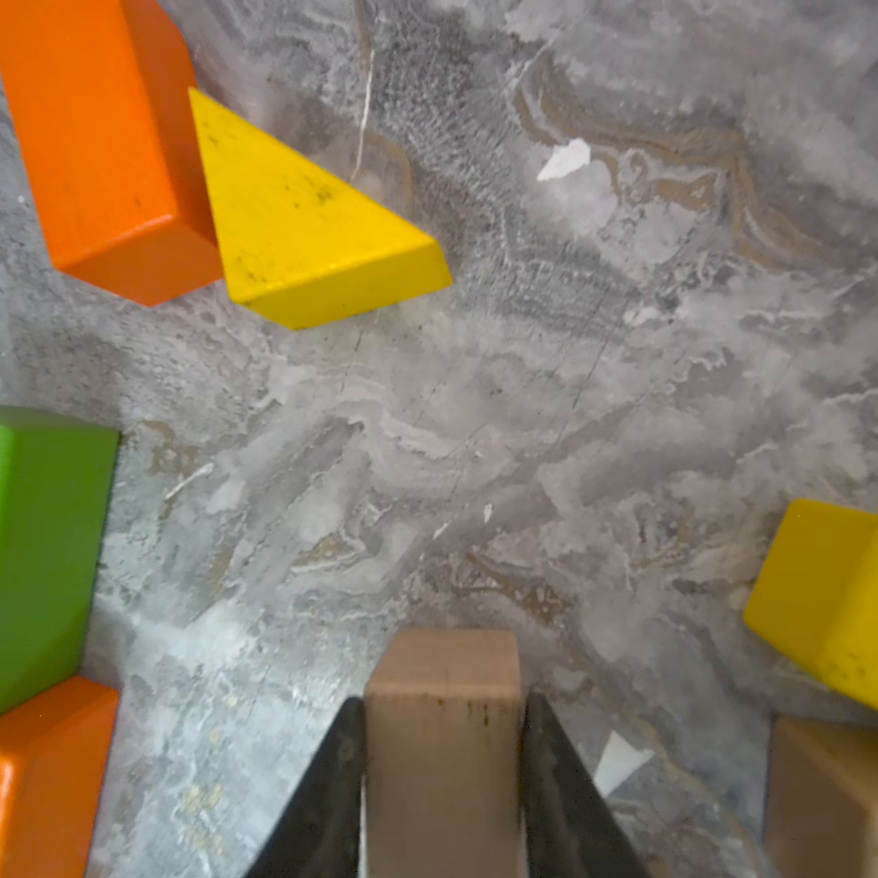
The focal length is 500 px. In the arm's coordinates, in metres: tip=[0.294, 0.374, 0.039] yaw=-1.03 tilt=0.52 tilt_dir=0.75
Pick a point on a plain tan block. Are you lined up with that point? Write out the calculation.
Plain tan block: at (444, 687)
Where the gripper would land: (451, 726)
Offset right in the picture ≈ 0.001 m
Offset up in the picture ≈ 0.013 m
Picture right, in the arm's axes = (cos(yaw), sin(yaw)) = (cos(-1.03), sin(-1.03)) = (0.515, -0.857)
Picture up, in the arm's axes = (-sin(yaw), cos(yaw)) = (0.857, 0.515)
Move = offset right × picture right + offset up × picture up = 0.001 × (0.515, -0.857) + 0.013 × (0.857, 0.515) = (0.012, 0.006) m
New position = tip + move = (0.294, 0.374) + (0.012, 0.006) = (0.306, 0.380) m
Length of the move = √(0.012² + 0.006²) = 0.013 m
Lined up (within 0.02 m)? 0.013 < 0.02, so yes
